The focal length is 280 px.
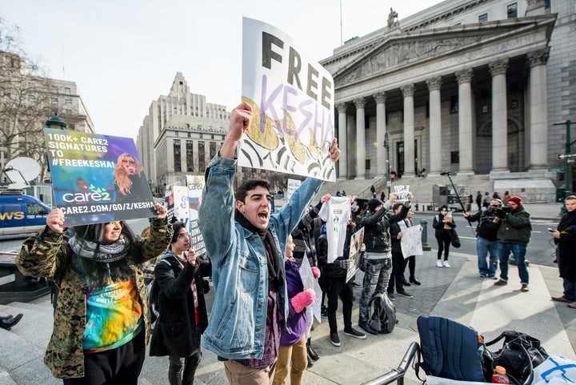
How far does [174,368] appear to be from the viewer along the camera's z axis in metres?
2.70

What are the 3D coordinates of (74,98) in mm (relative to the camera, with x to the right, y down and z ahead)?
(-49287, -21638, 64875)

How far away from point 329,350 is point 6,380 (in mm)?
3415

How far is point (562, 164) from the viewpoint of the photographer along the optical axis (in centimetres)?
2600

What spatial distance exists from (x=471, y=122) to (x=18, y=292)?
1358 inches

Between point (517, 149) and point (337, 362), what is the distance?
3695 centimetres

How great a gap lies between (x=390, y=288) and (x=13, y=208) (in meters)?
17.6

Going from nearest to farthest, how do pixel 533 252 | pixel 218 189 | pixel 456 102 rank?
1. pixel 218 189
2. pixel 533 252
3. pixel 456 102

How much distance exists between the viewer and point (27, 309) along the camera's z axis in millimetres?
4695

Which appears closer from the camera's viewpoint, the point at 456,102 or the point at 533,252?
the point at 533,252

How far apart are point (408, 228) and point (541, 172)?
26055 mm

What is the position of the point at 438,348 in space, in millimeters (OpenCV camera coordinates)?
(1249, 1292, 2324)

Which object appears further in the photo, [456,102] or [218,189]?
[456,102]

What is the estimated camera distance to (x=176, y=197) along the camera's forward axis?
4055 mm

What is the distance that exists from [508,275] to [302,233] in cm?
605

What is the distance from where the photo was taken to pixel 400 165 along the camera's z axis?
130ft

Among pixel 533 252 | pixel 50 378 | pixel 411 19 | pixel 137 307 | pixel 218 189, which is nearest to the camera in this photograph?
pixel 218 189

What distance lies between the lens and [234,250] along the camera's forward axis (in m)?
1.69

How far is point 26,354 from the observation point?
3.12 meters

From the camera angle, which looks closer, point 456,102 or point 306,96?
point 306,96

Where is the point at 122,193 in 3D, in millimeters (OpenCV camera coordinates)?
(-1254, 6, 2131)

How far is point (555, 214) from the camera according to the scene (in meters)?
18.0

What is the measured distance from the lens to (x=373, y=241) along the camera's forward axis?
4.75 metres
